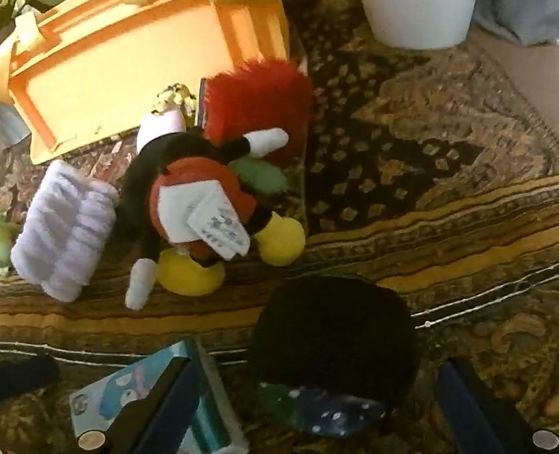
1. Compute the norm of the vector from pixel 210,352 to pixel 510,452. Measure in meters.
0.147
2. distance from camera to pixel 228,81? Measure in meters.
0.236
3. How far off is pixel 313,215 from whoever took this picture? Measure in meters.
0.224
4. between pixel 510,452 and pixel 210,352 which is further from camera
pixel 210,352
5. What's the depth to pixel 383,97? Measure in meters.
0.292
6. Distance between pixel 289,231 and pixel 228,81 please
Measure in meters.
0.113
